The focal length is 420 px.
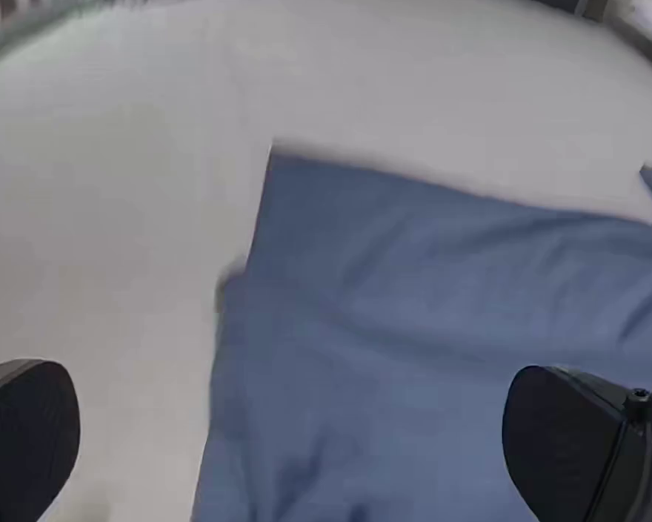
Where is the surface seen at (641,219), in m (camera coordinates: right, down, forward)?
(0.355, -0.026, 0.391)

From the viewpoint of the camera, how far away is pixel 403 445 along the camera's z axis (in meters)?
0.215

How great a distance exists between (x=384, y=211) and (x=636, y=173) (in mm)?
394

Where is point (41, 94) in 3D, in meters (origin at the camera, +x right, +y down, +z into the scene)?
(-0.297, -0.160, 0.347)

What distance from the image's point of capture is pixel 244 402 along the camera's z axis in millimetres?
216

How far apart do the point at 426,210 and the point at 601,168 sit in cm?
28.6

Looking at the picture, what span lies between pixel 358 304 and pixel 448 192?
14.9 centimetres

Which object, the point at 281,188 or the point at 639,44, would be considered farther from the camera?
the point at 639,44

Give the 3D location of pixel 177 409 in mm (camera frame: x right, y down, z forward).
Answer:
(-75, 81, 207)

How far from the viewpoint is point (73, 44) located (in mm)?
424

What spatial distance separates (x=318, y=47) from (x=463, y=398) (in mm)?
469

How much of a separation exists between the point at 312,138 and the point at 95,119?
0.207 meters

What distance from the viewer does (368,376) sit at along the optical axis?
0.239 meters

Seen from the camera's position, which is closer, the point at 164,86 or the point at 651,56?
the point at 164,86

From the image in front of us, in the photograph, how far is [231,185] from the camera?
31.6 cm

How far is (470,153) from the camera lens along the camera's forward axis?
40.4 cm

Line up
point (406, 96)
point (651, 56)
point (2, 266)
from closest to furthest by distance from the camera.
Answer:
point (2, 266) → point (406, 96) → point (651, 56)

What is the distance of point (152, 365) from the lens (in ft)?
0.715

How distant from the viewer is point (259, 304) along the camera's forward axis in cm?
25.6

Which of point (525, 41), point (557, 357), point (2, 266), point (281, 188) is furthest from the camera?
point (525, 41)

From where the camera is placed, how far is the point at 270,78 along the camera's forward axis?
433 mm

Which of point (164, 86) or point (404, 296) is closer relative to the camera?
point (404, 296)

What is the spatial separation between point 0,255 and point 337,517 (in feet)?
0.852
